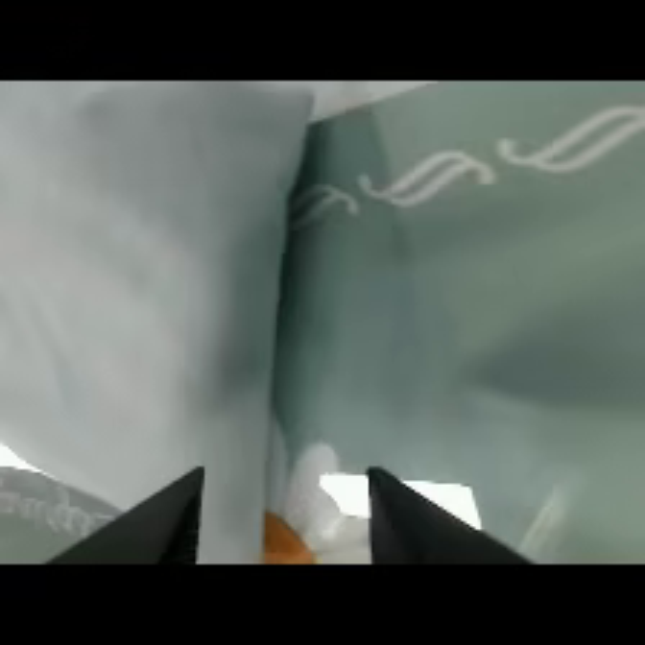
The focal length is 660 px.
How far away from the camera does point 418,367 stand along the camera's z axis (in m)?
0.178

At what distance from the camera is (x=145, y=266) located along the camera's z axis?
8.79 inches

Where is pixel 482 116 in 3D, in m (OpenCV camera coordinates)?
(0.043, -0.052, 0.142)

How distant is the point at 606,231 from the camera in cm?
13.6

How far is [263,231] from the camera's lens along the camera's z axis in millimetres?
189

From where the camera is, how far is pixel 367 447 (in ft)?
0.660

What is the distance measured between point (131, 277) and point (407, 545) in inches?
5.22

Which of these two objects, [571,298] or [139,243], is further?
[139,243]

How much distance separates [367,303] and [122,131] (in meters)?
0.096

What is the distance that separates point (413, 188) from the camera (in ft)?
0.519

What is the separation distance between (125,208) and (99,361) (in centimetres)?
7.0

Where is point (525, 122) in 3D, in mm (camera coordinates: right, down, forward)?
(51, -49, 137)

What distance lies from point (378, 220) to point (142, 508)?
0.304ft

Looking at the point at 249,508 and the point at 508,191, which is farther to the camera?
the point at 249,508

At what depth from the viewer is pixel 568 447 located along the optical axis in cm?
16.0

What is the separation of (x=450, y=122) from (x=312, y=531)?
0.476 ft

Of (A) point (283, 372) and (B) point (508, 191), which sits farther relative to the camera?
(A) point (283, 372)

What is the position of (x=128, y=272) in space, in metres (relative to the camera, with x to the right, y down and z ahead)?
(-0.053, -0.030, 0.232)

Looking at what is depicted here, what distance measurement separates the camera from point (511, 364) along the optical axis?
0.526ft

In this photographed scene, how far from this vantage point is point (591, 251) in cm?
13.9

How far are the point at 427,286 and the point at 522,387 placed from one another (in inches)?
1.33
